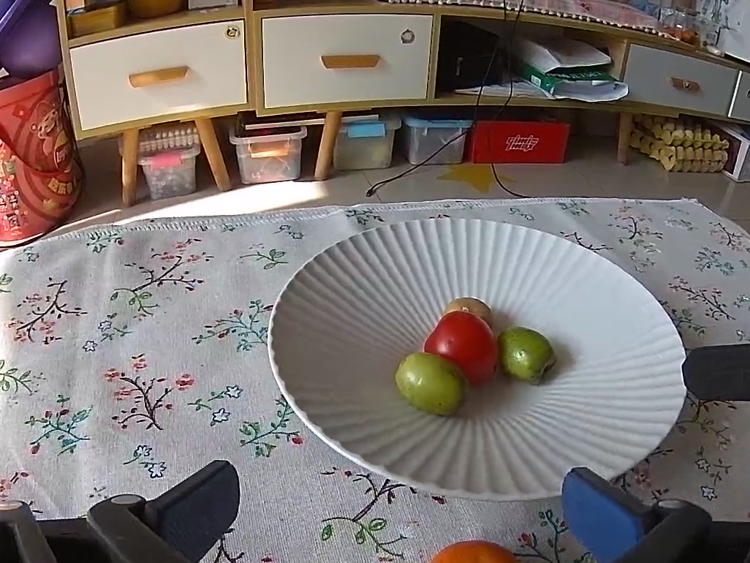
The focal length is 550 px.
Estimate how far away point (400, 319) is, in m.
0.309
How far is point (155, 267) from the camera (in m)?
0.348
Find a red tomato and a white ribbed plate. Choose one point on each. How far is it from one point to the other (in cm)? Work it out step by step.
Red tomato: at (460, 338), depth ≈ 27.1 cm
White ribbed plate: at (366, 302), depth ≈ 30.5 cm
Gap in the image plane ≈ 5.3 cm
Depth gap = 30.5 − 27.1 = 3.4 cm
Total distance = √(gap in the image plane² + depth gap²) = √(5.3² + 3.4²) = 6.3 cm
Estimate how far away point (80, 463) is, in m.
0.228
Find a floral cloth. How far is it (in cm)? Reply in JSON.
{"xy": [70, 371], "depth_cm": 27.4}
